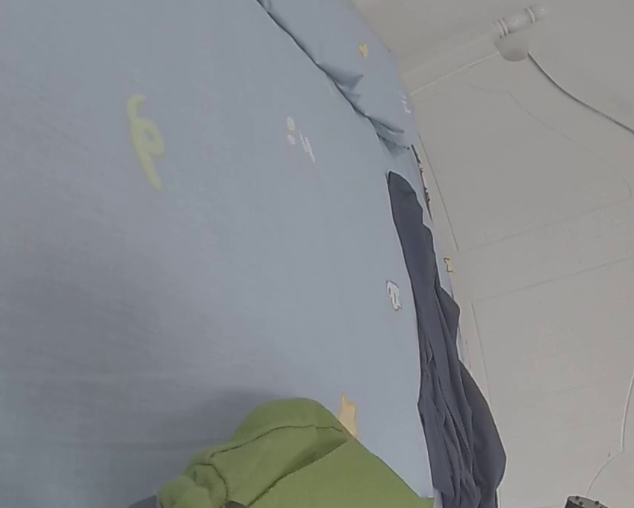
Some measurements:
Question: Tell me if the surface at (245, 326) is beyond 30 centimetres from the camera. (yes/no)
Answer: No.

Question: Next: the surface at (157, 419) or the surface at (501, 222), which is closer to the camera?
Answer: The surface at (157, 419) is nearer the lens.

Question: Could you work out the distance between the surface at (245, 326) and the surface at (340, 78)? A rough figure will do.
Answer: Somewhere around 52 centimetres.

